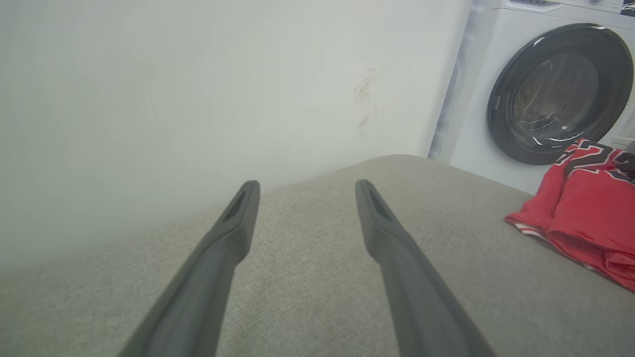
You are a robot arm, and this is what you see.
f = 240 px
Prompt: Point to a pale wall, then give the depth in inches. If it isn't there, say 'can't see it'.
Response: 199,89, 16 inches

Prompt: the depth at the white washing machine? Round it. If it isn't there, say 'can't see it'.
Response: Relative to the camera, the white washing machine sits at a depth of 32 inches.

